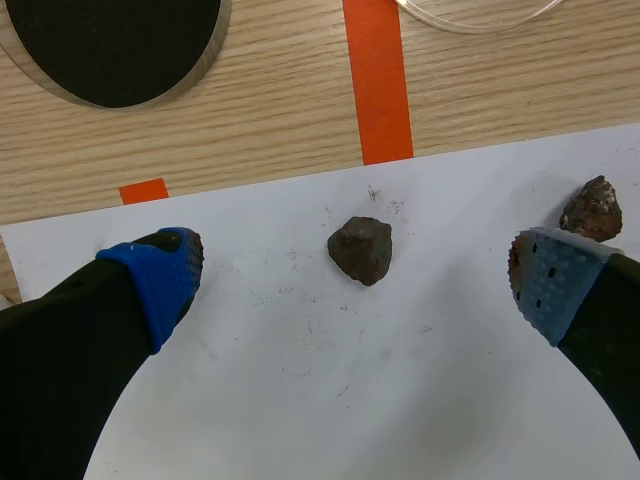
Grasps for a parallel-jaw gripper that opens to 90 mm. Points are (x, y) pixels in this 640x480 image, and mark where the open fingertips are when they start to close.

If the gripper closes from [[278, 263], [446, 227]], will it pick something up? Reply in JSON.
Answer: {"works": true}

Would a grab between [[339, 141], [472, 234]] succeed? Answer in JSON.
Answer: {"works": false, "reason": "misses"}

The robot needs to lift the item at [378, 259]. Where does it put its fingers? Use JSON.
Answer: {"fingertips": [[306, 263], [417, 228]]}

